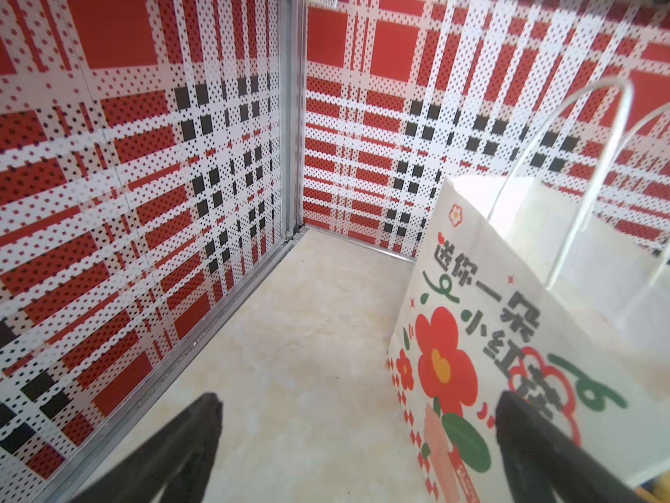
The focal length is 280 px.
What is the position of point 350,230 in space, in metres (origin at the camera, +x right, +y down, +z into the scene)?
(0.040, -0.047, 0.664)

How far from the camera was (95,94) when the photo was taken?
26.0 cm

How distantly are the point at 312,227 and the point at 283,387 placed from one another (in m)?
0.386

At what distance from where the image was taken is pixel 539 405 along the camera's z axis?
0.155 meters

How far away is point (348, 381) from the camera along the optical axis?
384mm

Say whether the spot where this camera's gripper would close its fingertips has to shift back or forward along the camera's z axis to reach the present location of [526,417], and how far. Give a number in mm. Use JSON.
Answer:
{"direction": "back", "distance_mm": 21}

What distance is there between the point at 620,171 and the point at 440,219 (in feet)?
1.317

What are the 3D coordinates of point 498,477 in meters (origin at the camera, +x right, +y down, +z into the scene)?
(0.116, 0.149, 0.192)

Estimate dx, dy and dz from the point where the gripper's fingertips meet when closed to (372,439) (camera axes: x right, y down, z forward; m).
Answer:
(0.038, 0.157, 0.238)

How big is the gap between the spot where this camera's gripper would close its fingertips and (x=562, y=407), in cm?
12.6

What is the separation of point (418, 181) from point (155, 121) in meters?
0.424

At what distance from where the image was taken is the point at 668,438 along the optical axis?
0.322 ft

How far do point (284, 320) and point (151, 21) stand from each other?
1.185ft

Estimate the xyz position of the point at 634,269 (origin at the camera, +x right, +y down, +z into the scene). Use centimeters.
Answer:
(22.1, 1.2, 19.0)

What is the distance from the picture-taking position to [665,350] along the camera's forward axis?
0.172 meters

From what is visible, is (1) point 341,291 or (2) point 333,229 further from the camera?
(2) point 333,229

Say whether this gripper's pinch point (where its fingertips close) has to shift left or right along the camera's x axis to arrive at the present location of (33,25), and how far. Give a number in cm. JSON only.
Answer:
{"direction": "left", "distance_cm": 21.6}

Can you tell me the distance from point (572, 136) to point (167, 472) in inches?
22.88

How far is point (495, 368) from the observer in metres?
0.192

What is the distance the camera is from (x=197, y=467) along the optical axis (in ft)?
0.305

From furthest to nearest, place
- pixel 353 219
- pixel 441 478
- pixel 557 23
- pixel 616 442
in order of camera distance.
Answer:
pixel 353 219 > pixel 557 23 > pixel 441 478 > pixel 616 442

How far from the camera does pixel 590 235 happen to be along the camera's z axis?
0.750ft

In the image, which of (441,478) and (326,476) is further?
(326,476)

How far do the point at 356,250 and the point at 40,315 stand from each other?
1.490 feet

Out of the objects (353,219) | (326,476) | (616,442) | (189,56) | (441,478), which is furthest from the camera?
(353,219)

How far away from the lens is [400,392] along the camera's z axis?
368mm
